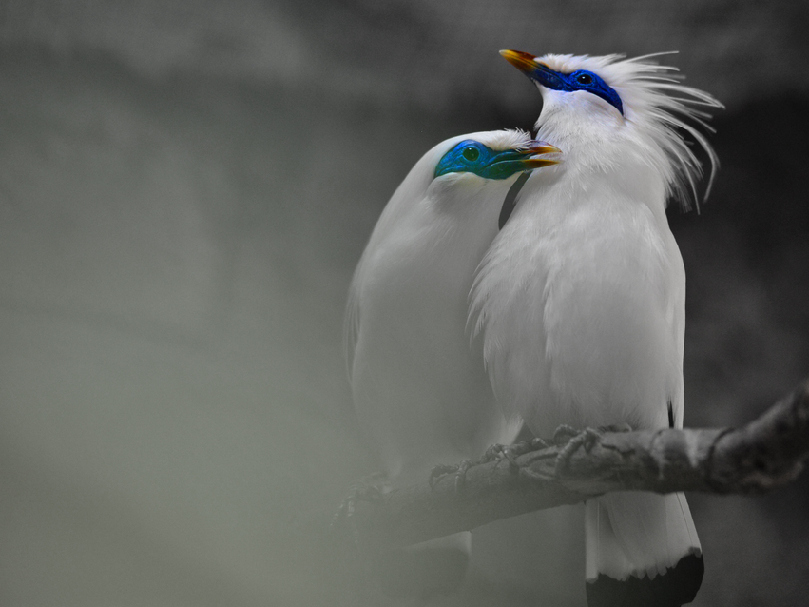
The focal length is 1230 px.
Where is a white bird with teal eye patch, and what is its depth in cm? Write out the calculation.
Position in the image: (429, 332)
Edge pixels: (402, 595), (455, 138)
Size in the image = √((455 − 402)² + (595 − 138)²) = 460 px
True size ≈ 18.5 cm
Depth = focal length × true size ÷ size in the image = 1230 × 18.5 ÷ 460 = 49.5 cm
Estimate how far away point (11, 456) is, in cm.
51.2
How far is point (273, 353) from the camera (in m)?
0.570
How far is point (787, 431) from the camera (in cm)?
34.4
